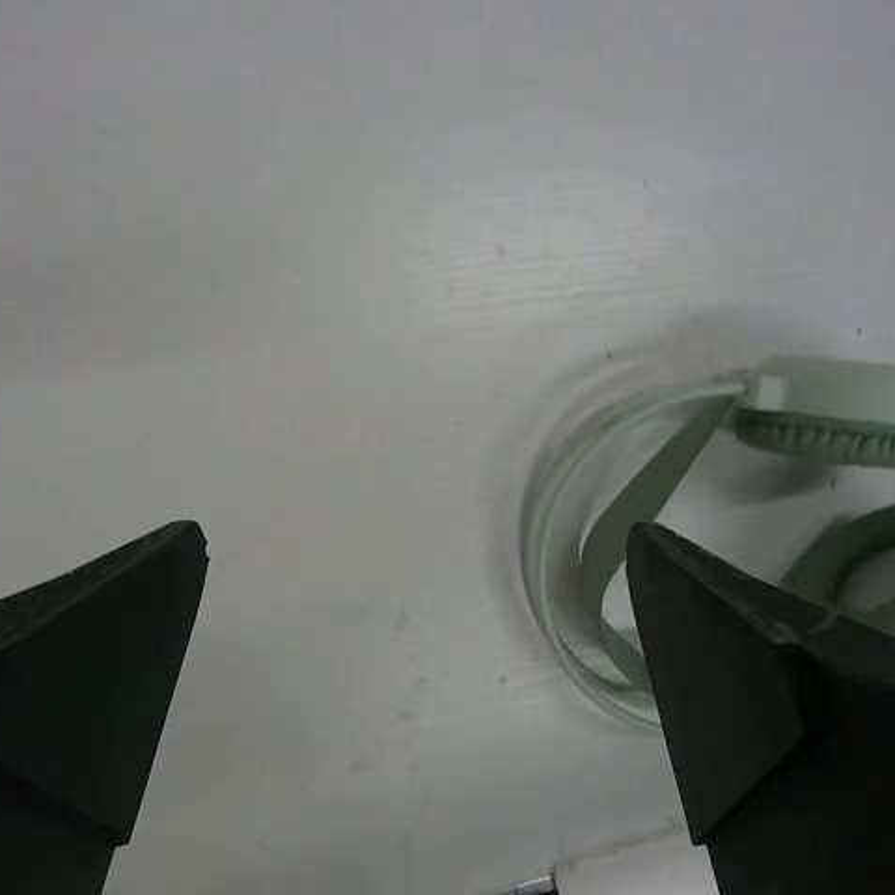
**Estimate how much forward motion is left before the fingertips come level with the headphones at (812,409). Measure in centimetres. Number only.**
14

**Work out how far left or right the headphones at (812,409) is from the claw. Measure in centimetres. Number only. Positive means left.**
-17

